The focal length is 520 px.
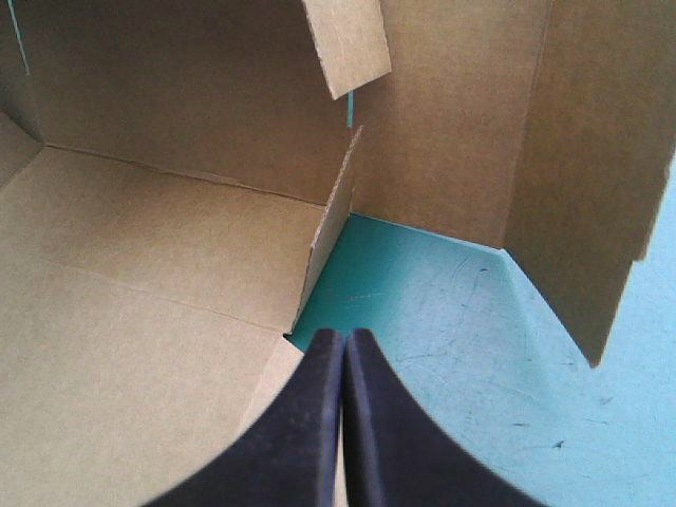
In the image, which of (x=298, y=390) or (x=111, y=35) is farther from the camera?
(x=111, y=35)

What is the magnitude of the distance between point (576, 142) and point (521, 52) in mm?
48

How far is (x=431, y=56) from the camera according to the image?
25.1 centimetres

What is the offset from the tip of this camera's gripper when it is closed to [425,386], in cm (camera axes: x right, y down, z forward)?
(4.6, 5.1, 15.5)

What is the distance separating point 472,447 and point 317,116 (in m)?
0.20

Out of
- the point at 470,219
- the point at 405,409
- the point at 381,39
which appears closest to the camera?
the point at 405,409

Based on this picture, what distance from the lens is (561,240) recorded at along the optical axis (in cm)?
24.8

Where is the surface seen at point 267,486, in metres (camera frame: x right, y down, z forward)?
(-0.008, 0.031, 0.063)

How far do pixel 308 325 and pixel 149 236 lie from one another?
0.441 ft

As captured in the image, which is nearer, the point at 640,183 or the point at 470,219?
the point at 640,183

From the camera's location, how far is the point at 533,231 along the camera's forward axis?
0.27 meters

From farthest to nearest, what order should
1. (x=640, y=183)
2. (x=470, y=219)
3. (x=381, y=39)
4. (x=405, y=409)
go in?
(x=470, y=219), (x=381, y=39), (x=640, y=183), (x=405, y=409)

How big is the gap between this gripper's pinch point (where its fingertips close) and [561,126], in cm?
16.0

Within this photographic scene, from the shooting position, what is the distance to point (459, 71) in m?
0.25

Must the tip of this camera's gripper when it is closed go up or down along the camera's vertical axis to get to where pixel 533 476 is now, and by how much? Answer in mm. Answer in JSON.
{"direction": "down", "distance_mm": 83}

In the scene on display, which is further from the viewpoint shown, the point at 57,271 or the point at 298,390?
the point at 57,271

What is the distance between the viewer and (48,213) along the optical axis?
377mm

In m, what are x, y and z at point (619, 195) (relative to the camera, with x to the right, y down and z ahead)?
(0.105, -0.012, 0.195)

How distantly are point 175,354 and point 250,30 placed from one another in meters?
0.19

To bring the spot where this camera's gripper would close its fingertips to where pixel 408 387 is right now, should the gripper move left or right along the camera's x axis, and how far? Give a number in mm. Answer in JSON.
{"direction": "right", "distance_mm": 37}

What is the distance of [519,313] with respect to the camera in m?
0.29

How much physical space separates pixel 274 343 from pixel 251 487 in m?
0.24

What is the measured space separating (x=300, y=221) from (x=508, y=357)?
154 mm

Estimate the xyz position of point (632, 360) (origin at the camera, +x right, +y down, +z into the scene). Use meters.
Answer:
(0.151, 0.067, 0.269)

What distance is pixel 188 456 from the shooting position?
0.27 m

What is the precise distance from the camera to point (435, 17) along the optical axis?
238mm

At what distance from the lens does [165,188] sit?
0.38 meters
